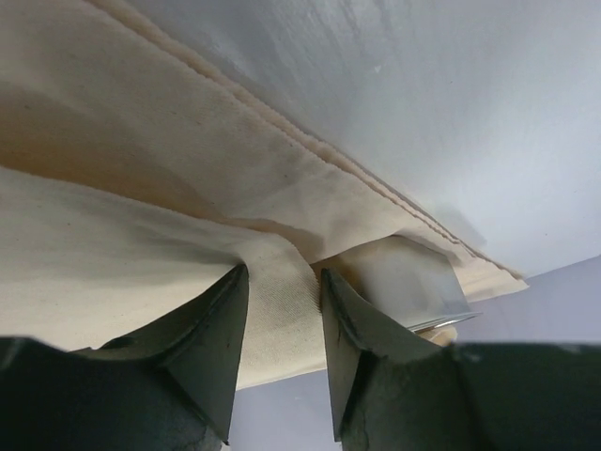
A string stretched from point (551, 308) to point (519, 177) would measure 26.8 in.
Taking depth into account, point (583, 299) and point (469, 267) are 20.9 in apart.
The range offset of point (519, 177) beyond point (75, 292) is 1.4 in.
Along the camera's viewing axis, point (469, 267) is 12.1 in out.
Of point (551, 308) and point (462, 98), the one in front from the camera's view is point (462, 98).
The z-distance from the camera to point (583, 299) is 26.3 in.
